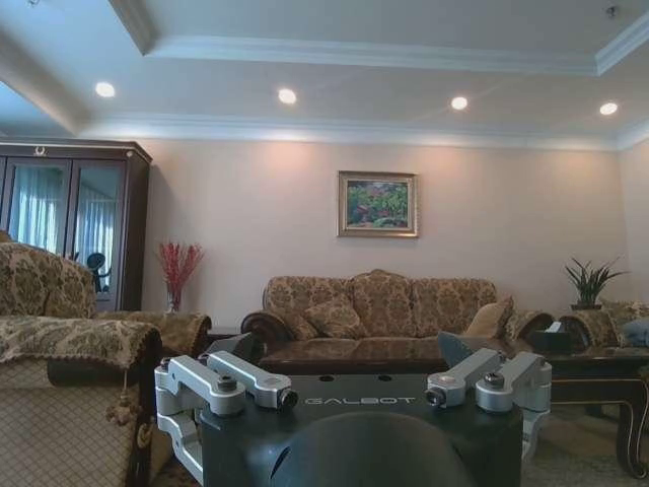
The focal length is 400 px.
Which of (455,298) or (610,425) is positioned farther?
(455,298)

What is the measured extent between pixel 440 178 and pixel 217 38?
2.243 m

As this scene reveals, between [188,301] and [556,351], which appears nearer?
[556,351]

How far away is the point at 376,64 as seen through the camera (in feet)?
9.281

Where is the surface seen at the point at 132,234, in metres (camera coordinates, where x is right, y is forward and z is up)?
(-1.549, 3.193, 0.123)

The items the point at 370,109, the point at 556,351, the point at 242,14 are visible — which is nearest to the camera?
the point at 556,351

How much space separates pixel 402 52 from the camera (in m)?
2.828

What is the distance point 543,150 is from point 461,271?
148.9cm

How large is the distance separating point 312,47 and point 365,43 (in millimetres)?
371

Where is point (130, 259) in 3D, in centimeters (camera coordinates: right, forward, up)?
(-155.7, 317.7, -7.3)

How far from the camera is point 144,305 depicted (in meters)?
3.387

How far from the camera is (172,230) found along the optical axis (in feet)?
11.481

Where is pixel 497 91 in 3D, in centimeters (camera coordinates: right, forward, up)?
(138.8, 319.5, 127.8)

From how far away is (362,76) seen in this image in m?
2.996

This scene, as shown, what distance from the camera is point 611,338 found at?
7.834 feet

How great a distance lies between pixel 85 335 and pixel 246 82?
244.7 centimetres

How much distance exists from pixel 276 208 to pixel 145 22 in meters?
1.679

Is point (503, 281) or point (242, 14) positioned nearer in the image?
point (242, 14)

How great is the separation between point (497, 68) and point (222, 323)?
294.0 cm

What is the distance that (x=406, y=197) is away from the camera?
369.6 centimetres

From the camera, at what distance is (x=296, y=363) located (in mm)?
1516

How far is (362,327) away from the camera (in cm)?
309.4

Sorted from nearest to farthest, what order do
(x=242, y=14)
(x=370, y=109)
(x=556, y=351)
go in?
1. (x=556, y=351)
2. (x=242, y=14)
3. (x=370, y=109)
